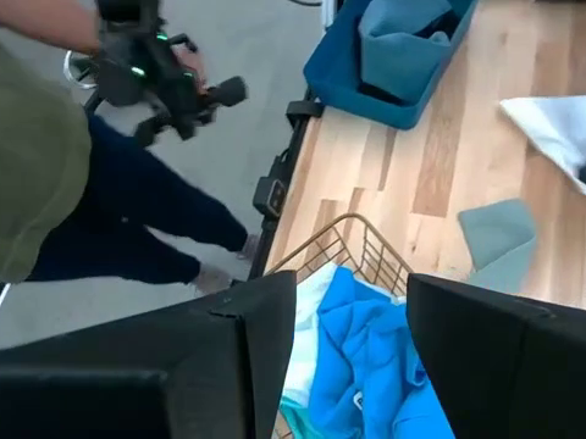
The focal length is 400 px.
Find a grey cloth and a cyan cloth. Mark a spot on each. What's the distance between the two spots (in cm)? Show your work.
Grey cloth: at (402, 56), depth: about 54.7 cm
Cyan cloth: at (375, 401), depth: about 37.3 cm
Difference in the image plane: about 40.5 cm
Depth difference = 54.7 - 37.3 = 17.4 cm
Distance = sqrt(difference in the image plane^2 + depth difference^2) = sqrt(40.5^2 + 17.4^2) = 44.1 cm
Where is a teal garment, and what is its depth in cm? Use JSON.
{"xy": [497, 224], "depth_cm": 51.3}
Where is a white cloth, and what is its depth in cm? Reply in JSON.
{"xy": [580, 128], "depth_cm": 50.8}
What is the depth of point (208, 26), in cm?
198.0
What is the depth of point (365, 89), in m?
0.61
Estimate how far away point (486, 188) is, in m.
0.54
